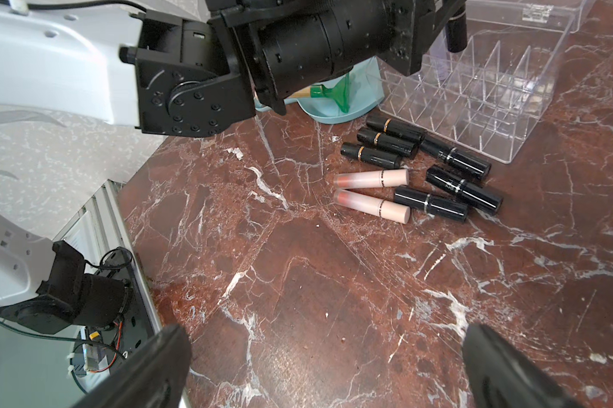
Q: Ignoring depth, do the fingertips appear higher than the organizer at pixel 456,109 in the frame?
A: No.
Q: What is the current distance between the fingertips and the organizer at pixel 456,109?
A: Distance from the fingertips to the organizer at pixel 456,109: 33.3 cm.
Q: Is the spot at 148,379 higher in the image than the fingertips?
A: No.
